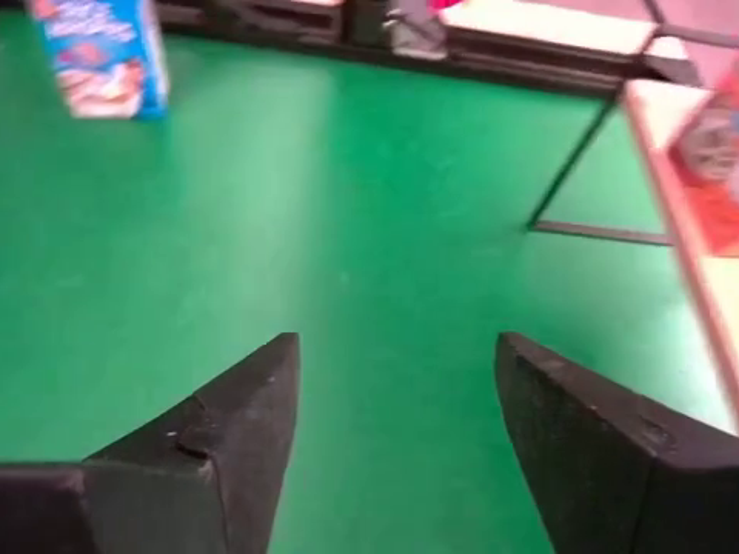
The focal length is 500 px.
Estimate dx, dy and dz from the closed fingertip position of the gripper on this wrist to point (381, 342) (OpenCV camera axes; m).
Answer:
(-0.001, 0.027, 0.242)

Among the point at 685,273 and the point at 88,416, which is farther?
the point at 88,416

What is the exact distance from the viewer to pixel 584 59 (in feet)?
1.81

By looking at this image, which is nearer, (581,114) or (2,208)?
(2,208)

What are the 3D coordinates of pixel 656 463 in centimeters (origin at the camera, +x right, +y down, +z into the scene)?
(3.5, 2.3, 6.0)

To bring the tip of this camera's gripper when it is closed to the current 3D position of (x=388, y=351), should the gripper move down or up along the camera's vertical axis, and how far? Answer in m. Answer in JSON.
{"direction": "down", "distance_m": 0.033}

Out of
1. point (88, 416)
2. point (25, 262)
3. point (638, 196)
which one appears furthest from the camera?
point (638, 196)

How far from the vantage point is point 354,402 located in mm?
325

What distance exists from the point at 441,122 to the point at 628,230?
198 mm

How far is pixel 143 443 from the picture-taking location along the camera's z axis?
61 mm

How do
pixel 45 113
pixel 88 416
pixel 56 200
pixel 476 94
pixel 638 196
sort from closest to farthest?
pixel 88 416
pixel 56 200
pixel 45 113
pixel 638 196
pixel 476 94

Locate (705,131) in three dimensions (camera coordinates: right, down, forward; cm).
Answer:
(16.3, -7.0, 24.3)

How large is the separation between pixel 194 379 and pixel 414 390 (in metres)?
0.14

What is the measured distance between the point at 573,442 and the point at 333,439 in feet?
0.82

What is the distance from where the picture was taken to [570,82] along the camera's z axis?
53.4 cm

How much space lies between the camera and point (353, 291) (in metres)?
0.37

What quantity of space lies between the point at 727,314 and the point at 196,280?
31.2 centimetres

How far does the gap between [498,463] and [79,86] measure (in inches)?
16.64

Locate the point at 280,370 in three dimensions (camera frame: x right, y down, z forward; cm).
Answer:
(-1.5, 1.6, 8.6)

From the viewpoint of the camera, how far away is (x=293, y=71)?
498 millimetres

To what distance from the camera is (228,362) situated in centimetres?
32.7

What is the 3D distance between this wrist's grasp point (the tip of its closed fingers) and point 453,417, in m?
0.24

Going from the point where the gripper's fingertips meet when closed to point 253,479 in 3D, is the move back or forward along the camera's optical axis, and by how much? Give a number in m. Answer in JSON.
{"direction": "back", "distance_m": 0.038}

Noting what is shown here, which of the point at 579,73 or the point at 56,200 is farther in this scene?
the point at 579,73

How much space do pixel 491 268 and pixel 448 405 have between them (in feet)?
0.40

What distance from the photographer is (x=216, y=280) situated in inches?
14.13

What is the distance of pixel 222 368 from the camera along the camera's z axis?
12.77 inches
